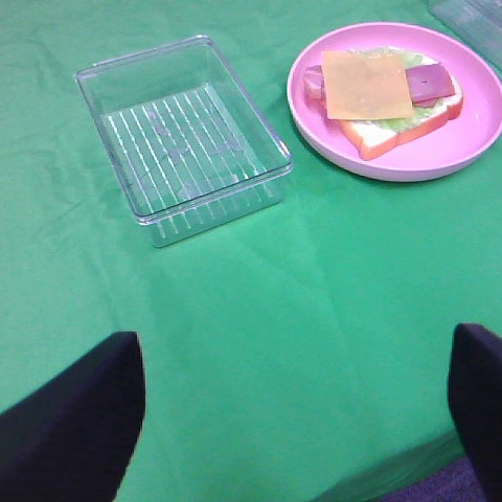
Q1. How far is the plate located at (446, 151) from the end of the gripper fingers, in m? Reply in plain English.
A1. The plate located at (446, 151) is located 0.413 m from the end effector's fingertips.

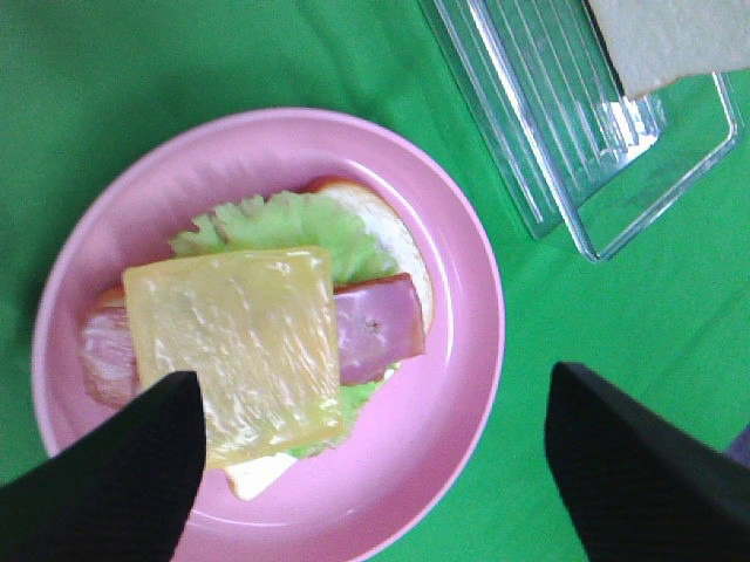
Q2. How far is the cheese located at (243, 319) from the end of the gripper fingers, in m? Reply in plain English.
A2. The cheese located at (243, 319) is located 0.129 m from the end effector's fingertips.

